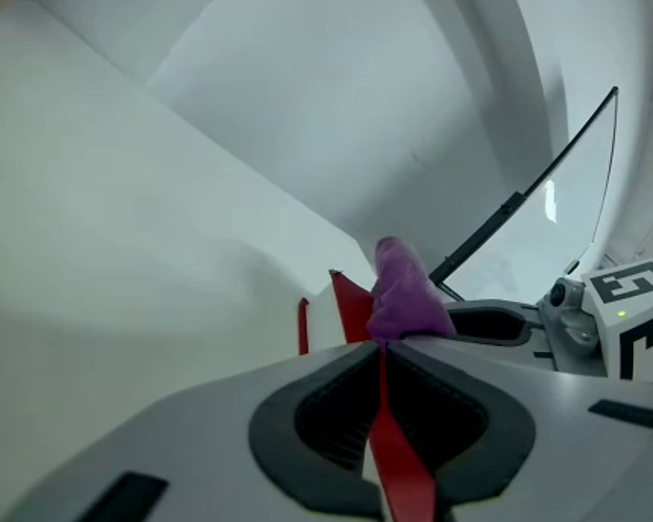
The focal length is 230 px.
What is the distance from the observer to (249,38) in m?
0.36

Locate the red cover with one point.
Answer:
[392, 452]

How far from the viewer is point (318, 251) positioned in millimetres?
359

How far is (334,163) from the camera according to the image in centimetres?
59.4

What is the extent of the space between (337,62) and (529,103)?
633mm

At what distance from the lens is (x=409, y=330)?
0.473 feet

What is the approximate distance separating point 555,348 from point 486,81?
803mm

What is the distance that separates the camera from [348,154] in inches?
22.91

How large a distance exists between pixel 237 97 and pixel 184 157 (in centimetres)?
30.5

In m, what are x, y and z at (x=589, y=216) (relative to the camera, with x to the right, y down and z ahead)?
(1.226, -0.173, 0.629)

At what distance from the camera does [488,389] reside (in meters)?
0.06

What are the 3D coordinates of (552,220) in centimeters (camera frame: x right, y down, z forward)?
(75.4, -11.7, 53.5)

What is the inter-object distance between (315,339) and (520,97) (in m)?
0.91

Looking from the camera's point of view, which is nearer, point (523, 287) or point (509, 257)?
point (509, 257)

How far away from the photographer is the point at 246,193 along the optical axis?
12.30 inches

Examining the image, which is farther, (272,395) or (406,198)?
(406,198)

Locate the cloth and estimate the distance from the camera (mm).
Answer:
(406, 295), 142 mm

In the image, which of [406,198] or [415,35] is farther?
[406,198]

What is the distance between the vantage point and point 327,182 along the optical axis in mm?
629
